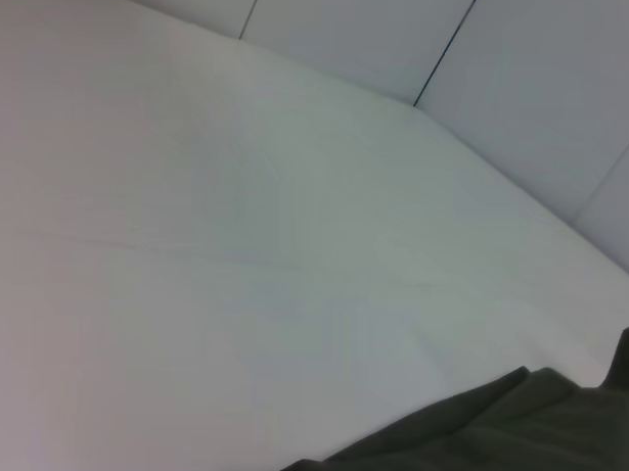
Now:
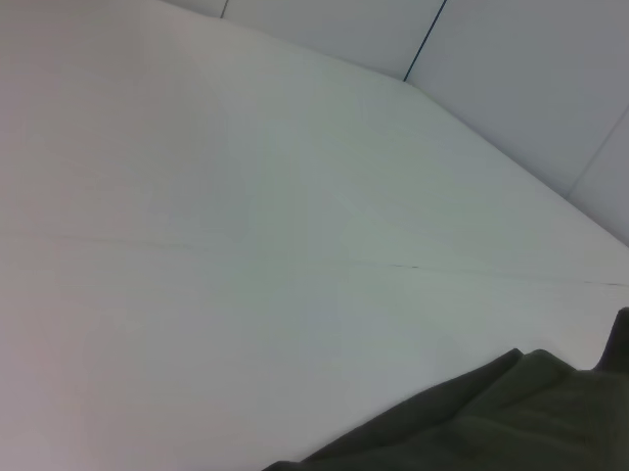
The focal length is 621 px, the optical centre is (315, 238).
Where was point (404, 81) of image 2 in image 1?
[414, 106]
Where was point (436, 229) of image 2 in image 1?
[446, 249]
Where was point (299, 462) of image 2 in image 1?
[321, 461]
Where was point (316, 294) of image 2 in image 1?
[332, 306]
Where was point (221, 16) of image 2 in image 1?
[240, 37]
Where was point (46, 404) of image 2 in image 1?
[85, 395]
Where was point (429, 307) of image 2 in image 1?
[439, 323]
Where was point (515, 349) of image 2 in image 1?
[523, 367]
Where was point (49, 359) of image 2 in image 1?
[87, 354]
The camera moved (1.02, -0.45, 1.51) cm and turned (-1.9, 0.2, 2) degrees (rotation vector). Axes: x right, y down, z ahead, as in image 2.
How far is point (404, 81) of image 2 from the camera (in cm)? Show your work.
Same point in image 1: (414, 106)
Lens distortion: small
Without the rotation = (414, 106) rotated by (1.9, -0.2, -2) degrees = (407, 81)
Shift in x = 407 - 404 = 3 px, too small to triangulate
Depth by eye ~ 114.7 cm
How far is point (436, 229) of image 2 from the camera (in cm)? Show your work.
Same point in image 1: (446, 249)
Lens distortion: small
Without the rotation = (446, 249) rotated by (1.9, -0.2, -2) degrees = (444, 224)
Shift in x = 444 - 436 = 8 px, too small to triangulate
Depth by eye ~ 55.7 cm
